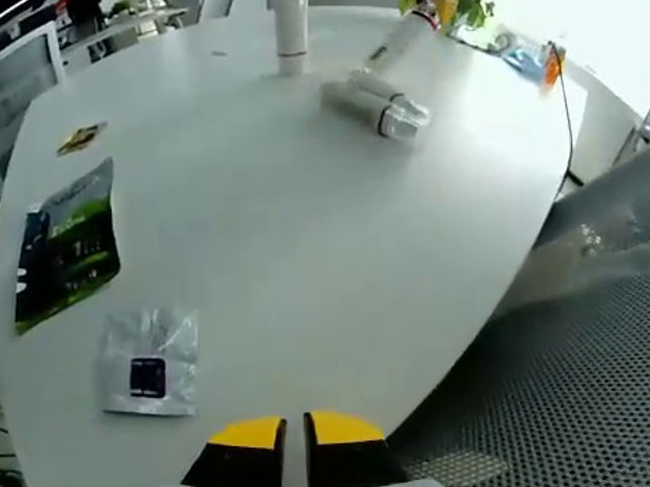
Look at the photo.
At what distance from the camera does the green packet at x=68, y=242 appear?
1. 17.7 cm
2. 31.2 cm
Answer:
1
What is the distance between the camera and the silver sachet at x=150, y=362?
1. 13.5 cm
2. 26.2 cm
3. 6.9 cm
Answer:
1
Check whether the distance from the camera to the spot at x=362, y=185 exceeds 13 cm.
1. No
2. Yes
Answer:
2
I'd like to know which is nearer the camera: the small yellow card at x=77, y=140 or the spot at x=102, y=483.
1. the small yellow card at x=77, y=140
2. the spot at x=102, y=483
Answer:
2
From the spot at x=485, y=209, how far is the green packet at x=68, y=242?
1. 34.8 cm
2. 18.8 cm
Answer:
1
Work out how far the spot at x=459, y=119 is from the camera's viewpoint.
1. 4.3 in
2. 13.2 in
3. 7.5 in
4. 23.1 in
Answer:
2
